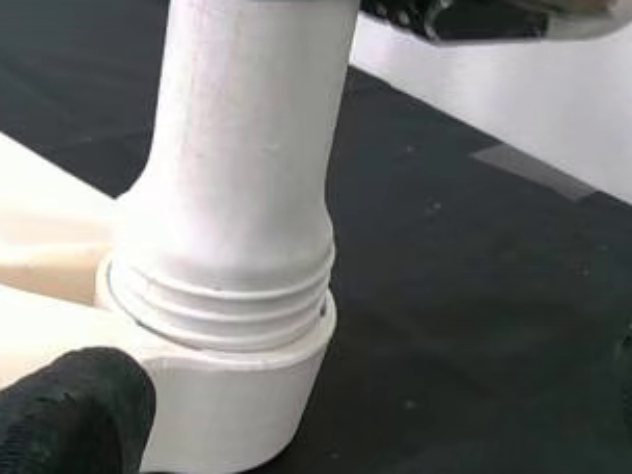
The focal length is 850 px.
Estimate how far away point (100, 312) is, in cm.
18.3
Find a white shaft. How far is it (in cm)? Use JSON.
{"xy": [225, 244], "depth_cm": 17.7}
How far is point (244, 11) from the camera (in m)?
0.15
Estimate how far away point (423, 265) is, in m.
0.33
